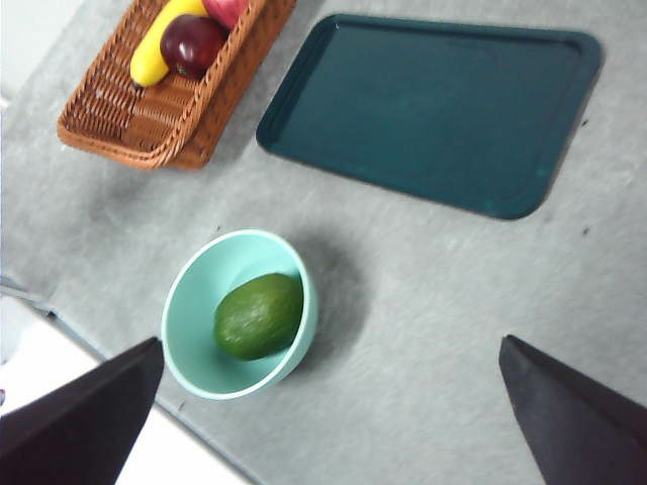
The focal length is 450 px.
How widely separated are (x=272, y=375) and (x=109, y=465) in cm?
19.7

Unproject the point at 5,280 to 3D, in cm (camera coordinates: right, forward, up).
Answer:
(-37.4, 52.4, -4.5)

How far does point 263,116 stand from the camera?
1.466ft

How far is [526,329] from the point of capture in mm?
291

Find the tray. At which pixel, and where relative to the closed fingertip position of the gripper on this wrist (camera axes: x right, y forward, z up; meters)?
(435,106), offset (0.085, 0.255, 0.141)

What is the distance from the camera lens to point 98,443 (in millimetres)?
95

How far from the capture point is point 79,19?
69.2cm

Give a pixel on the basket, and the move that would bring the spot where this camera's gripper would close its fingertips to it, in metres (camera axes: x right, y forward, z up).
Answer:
(153, 121), offset (-0.199, 0.385, 0.162)

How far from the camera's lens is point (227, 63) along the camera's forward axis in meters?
0.418

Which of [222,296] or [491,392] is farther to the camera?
[222,296]

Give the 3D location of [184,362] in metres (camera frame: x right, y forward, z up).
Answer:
(-0.103, 0.322, -0.085)

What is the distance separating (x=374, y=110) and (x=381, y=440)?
10.48 inches

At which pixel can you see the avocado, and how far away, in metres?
(260, 316), 0.325 metres

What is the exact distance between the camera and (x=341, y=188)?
15.30 inches

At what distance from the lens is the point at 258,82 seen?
1.570ft

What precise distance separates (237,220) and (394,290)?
6.65 inches

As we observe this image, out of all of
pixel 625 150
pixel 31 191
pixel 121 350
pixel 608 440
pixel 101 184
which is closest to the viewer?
pixel 608 440

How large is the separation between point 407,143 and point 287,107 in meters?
0.137

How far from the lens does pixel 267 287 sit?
1.096 ft

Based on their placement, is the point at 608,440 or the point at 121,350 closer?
the point at 608,440

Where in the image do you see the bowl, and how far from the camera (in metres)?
[197,323], 0.354 metres
